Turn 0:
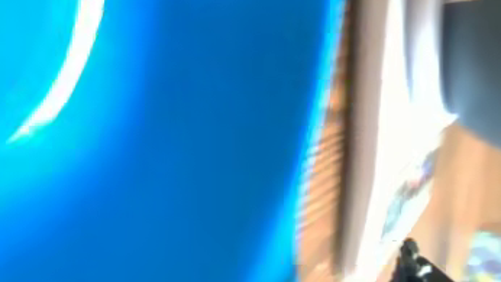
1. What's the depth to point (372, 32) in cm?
20.3cm
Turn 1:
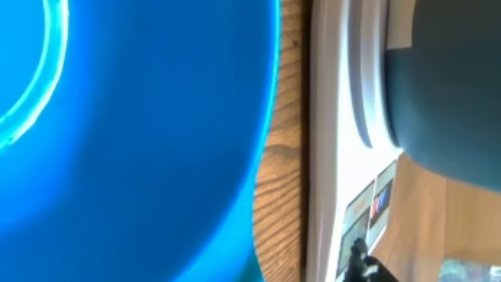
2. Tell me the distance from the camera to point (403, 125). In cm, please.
24.2cm
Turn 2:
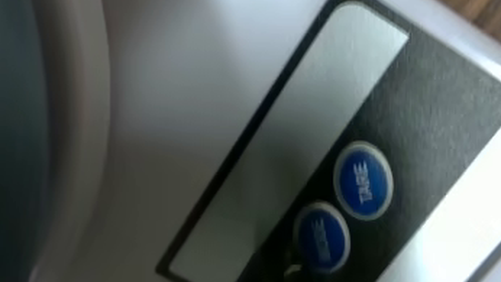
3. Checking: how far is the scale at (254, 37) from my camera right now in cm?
8.3cm
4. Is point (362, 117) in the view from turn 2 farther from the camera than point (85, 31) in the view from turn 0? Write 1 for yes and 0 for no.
0
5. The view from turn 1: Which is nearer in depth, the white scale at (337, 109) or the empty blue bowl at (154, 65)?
The empty blue bowl
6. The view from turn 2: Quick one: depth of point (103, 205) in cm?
9.7cm
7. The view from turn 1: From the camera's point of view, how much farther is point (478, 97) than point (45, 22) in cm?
9.4cm
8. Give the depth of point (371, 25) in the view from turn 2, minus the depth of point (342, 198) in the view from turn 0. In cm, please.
-15.4cm
